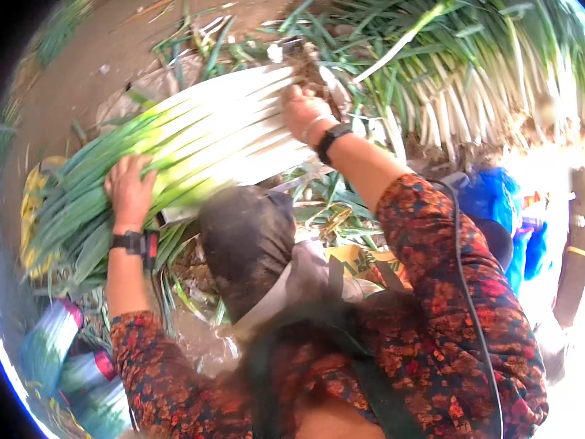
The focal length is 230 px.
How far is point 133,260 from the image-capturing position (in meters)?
0.279

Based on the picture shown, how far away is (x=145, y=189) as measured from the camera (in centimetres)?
32.2

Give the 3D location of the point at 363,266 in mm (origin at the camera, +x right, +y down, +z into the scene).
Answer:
(169, 112, 514)

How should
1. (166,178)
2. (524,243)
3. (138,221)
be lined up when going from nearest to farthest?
(138,221)
(166,178)
(524,243)

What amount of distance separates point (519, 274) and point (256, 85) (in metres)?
1.051

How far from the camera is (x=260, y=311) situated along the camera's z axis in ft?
1.009

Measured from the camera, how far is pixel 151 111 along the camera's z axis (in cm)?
36.8

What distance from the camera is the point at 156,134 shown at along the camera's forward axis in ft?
1.167

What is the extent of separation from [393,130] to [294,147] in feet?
1.476

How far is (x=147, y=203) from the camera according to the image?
32.8 cm

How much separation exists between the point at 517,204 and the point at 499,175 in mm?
160

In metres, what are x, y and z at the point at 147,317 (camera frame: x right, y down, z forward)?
(-0.219, 0.139, 0.258)

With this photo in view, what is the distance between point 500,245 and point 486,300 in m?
0.309

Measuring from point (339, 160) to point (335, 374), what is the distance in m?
0.270

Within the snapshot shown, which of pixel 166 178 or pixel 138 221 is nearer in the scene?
pixel 138 221

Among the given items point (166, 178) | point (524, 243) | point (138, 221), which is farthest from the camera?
point (524, 243)

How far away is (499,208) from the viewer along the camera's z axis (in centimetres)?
49.2

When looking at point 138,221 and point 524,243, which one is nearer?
point 138,221

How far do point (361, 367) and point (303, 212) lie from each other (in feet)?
1.844

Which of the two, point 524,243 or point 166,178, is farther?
point 524,243

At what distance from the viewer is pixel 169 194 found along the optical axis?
0.385 metres

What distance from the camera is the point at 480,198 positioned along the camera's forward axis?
1.895 ft

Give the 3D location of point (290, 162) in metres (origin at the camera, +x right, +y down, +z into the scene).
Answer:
(-0.005, -0.118, 0.460)
